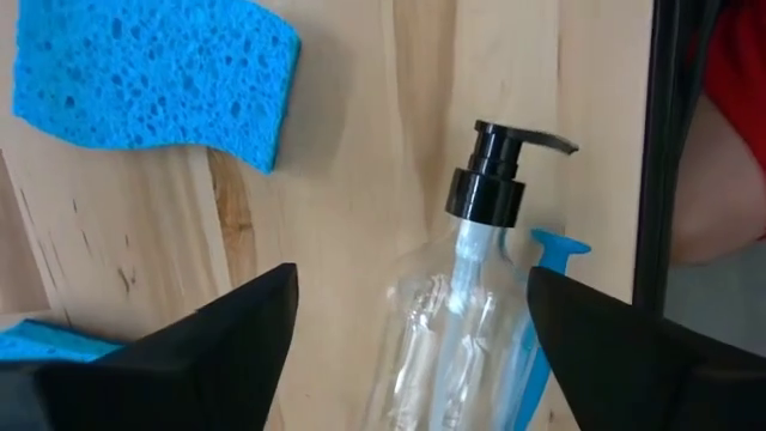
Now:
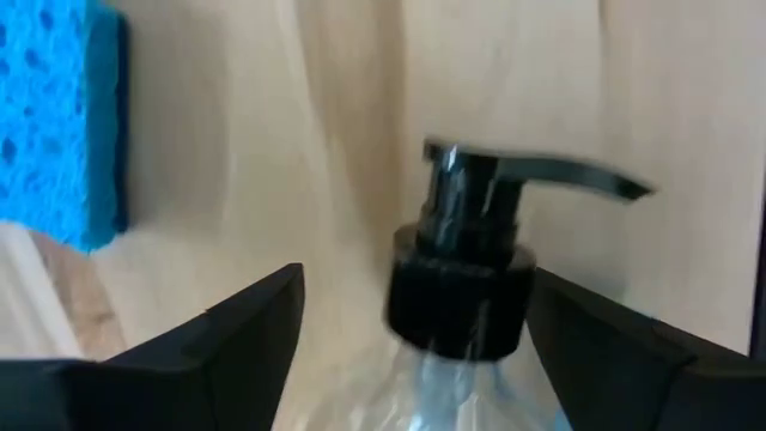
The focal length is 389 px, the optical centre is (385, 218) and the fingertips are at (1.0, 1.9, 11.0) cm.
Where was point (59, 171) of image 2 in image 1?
[260, 123]
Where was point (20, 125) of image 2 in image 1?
[246, 95]
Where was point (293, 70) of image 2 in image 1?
[389, 83]
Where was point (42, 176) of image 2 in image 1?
[251, 125]
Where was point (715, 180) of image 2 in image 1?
[613, 153]
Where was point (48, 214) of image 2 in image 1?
[249, 148]
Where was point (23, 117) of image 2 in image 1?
[248, 91]
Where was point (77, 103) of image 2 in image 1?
[281, 86]
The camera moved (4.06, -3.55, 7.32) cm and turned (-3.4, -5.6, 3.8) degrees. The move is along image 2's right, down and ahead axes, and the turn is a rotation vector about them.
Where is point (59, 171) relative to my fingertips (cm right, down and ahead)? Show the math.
In image 1: (260, 123)
Lens distortion: small
With the camera's turn undone = (260, 123) rotated by (3.4, 5.6, -3.8) degrees = (293, 108)
Parallax in x = 293 - 59 = 234 px
Pixels from centre = 293 - 385 = -92 px
Depth = (focal length × move right - pixels from centre × move ahead) / parallax = (389 × 4.06 - (-92) × 7.32) / 234 = (1579.34 - (-673.44)) / 234 = 2252.78 / 234 = 9.6 cm
Right of the camera = (x - centre x) × depth / focal length = (59 - 385) × 9.6 / 389 = -8.0 cm
Down from the camera = (y - centre y) × depth / focal length = (171 - 218) × 9.6 / 389 = -1.2 cm
Offset = (right, down, depth) - fingertips = (-8.0, -1.2, 9.6) - (1.0, 1.9, 11.0) = (-9.0, -3.1, -1.4) cm
Would the fingertips close on that exact spot? no
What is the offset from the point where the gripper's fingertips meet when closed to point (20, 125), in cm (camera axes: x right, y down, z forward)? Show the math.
In image 1: (246, 95)
Lens distortion: small
With the camera's turn undone = (246, 95) rotated by (3.4, 5.6, -3.8) degrees = (277, 82)
Parallax in x = 277 - 20 = 257 px
Pixels from centre = 277 - 385 = -108 px
Depth = (focal length × move right - pixels from centre × move ahead) / parallax = (389 × 4.06 - (-108) × 7.32) / 257 = (1579.34 - (-790.56)) / 257 = 2369.9 / 257 = 9.2 cm
Right of the camera = (x - centre x) × depth / focal length = (20 - 385) × 9.2 / 389 = -8.6 cm
Down from the camera = (y - centre y) × depth / focal length = (125 - 218) × 9.2 / 389 = -2.2 cm
Offset = (right, down, depth) - fingertips = (-8.6, -2.2, 9.2) - (1.0, 1.9, 11.0) = (-9.6, -4.1, -1.8) cm
Would the fingertips close on that exact spot? no
